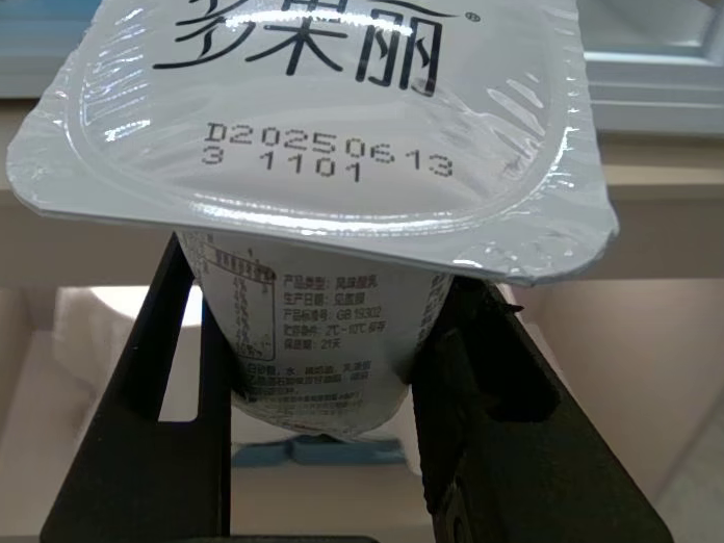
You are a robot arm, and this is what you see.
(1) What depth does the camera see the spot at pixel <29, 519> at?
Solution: 78.3 cm.
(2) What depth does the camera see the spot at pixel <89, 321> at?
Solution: 77.6 cm.
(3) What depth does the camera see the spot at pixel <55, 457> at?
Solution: 84.7 cm.
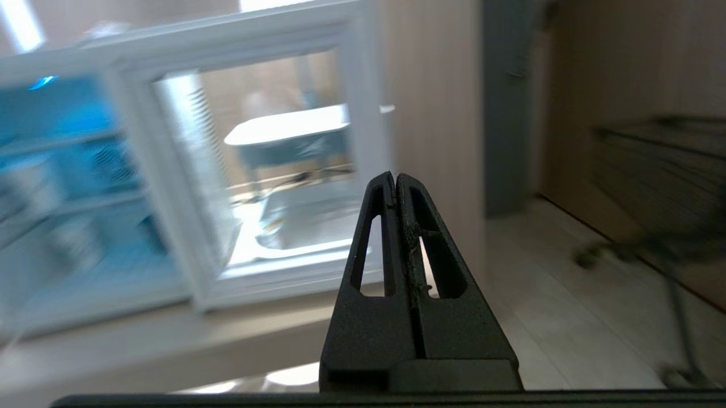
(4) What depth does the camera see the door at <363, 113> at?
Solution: 53.8 cm.
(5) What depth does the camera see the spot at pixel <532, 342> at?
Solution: 156.4 cm.
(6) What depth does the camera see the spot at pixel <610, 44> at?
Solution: 179.8 cm.
